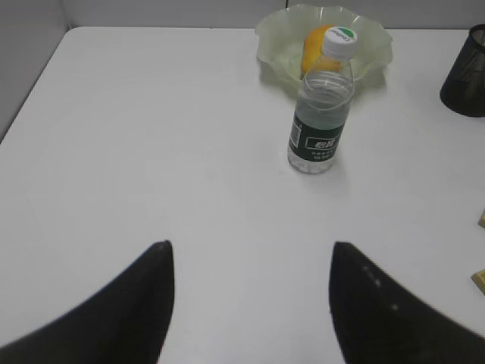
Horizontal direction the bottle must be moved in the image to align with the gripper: left.
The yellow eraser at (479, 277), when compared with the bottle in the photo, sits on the right.
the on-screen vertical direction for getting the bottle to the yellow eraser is down
